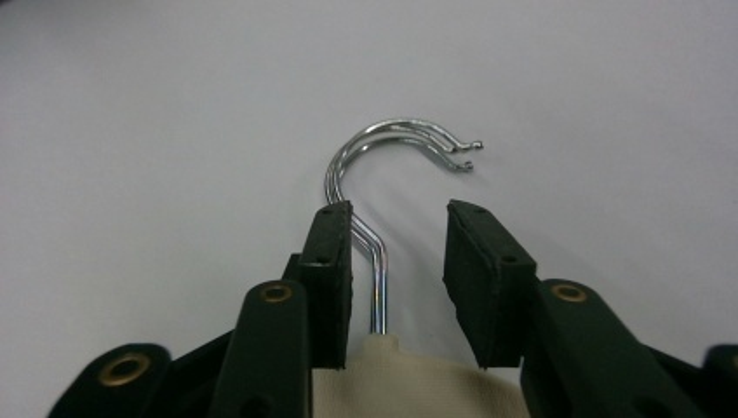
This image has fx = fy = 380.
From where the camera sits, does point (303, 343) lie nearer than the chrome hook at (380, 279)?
Yes.
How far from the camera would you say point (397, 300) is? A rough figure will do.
~12 centimetres.
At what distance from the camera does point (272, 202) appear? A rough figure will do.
~14 centimetres.
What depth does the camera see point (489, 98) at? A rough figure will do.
~16 centimetres.
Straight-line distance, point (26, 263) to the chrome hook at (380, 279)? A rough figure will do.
~13 centimetres.
